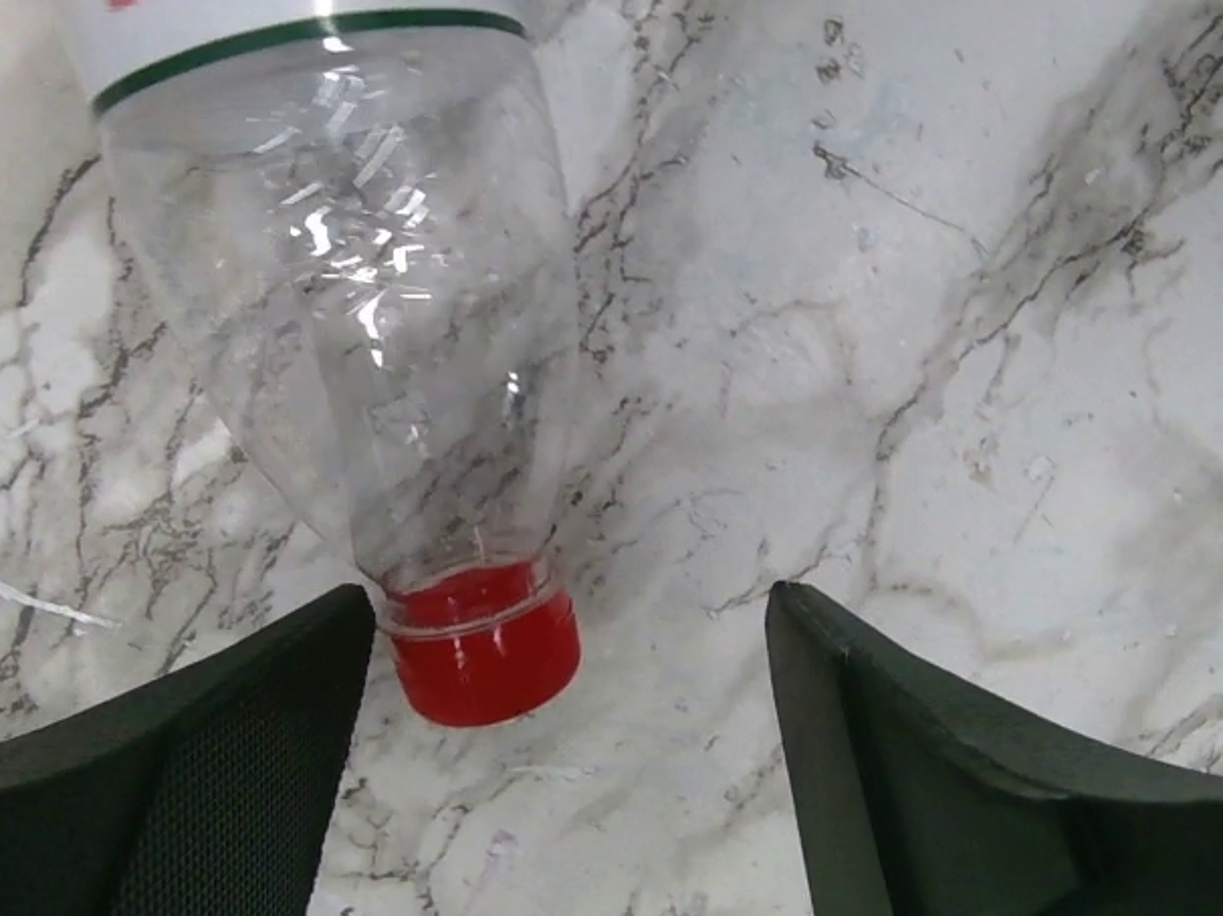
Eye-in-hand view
With the gripper opened to 0.07 m, will the red cap fit between the fingers? yes
Hey, which is nearer the camera, the bottle at (x=331, y=160) or the red cap? the bottle
In three-dimensional space, how far apart are the red cap at (x=485, y=674) and the bottle at (x=331, y=160) in metres? approx. 0.080 m
